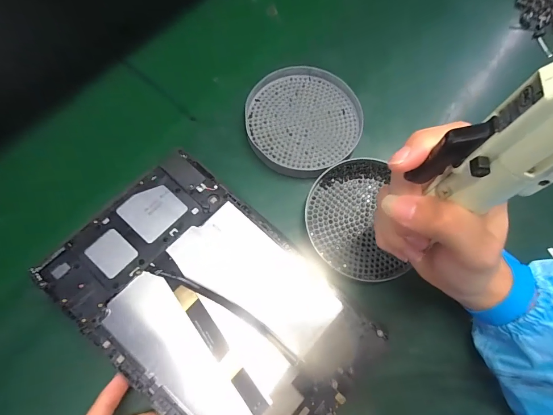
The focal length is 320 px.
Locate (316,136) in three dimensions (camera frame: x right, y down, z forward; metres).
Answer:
(0.042, -0.070, 0.325)

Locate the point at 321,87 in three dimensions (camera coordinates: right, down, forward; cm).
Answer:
(4.9, -12.5, 34.3)

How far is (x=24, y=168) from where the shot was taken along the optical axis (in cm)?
33.4

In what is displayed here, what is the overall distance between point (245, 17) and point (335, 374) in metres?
0.39

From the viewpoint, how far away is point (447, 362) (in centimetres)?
27.0

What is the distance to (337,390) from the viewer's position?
0.23 meters

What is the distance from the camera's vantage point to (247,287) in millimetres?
282

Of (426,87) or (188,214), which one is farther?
(426,87)

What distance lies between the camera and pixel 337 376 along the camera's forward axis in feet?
0.78

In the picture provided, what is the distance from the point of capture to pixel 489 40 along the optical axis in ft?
1.17

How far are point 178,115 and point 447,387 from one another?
0.37m

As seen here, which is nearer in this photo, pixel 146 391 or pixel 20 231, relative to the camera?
pixel 146 391

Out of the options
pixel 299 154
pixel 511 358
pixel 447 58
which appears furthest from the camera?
pixel 447 58

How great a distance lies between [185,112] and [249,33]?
0.12 meters

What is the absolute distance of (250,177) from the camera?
31.5 cm

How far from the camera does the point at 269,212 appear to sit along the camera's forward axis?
302mm

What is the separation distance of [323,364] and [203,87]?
29.9 cm

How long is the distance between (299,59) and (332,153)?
0.441ft

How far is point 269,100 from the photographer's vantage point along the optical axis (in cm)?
33.8

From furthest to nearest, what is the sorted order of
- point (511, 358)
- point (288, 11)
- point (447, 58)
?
point (288, 11) → point (447, 58) → point (511, 358)

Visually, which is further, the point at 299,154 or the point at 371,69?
the point at 371,69

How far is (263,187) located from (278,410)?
0.19 m

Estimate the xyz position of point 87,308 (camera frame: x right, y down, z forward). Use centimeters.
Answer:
(-14.1, 7.7, 25.8)
